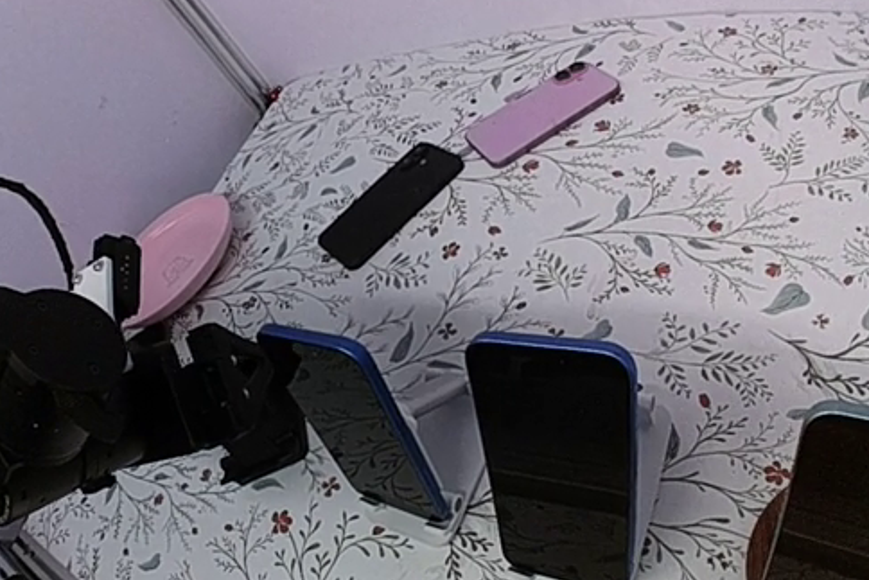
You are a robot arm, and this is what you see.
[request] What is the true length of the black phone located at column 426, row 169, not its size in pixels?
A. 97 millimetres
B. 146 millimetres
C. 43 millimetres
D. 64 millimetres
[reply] B
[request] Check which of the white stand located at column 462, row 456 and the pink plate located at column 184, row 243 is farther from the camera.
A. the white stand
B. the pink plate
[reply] B
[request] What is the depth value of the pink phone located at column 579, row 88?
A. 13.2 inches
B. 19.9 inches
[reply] B
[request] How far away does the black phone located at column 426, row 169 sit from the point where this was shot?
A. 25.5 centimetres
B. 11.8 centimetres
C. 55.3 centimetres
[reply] C
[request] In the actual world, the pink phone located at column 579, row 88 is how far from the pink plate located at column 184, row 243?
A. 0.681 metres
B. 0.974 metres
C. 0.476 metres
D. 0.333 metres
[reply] C
